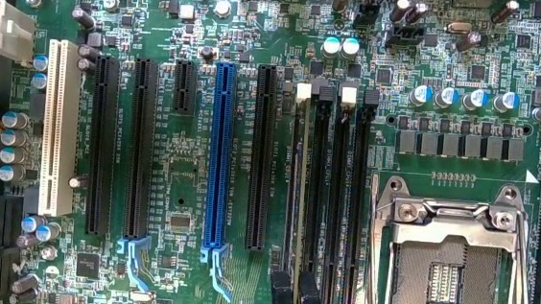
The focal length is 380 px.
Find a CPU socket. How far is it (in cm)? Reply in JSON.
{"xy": [446, 273], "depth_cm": 18.4}
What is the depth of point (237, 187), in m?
0.191
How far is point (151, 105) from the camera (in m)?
0.187
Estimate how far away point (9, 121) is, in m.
0.187
